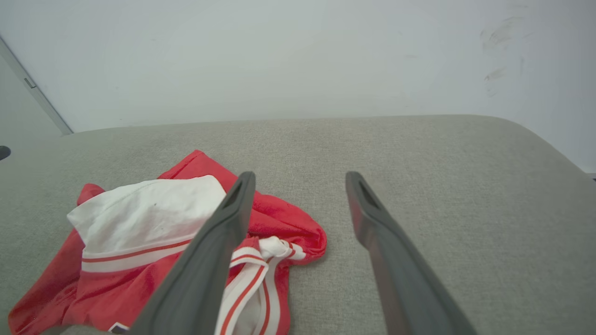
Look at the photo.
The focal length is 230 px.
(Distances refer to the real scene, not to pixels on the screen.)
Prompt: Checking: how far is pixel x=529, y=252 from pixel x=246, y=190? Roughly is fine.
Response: Roughly 0.28m.

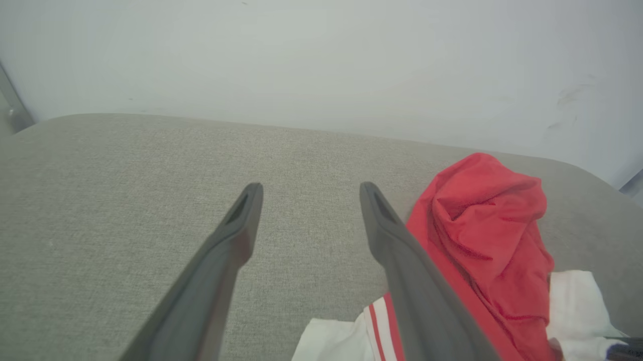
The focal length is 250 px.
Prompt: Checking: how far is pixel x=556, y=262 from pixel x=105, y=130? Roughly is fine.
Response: Roughly 0.61m.

